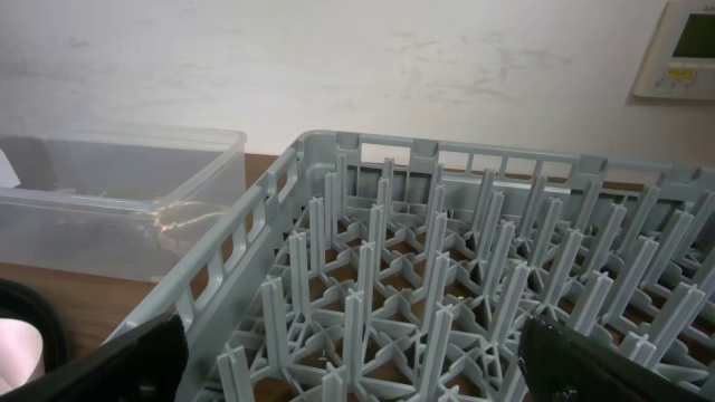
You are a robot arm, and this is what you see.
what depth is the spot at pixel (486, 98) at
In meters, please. 0.567 meters.
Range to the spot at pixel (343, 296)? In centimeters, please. 32.2 centimeters.
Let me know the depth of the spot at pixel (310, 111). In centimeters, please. 60.9 centimeters.
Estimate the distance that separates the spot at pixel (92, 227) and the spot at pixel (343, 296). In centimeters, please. 22.9 centimeters.
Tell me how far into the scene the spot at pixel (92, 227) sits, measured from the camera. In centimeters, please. 31.5 centimeters.
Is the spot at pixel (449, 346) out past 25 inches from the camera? No.
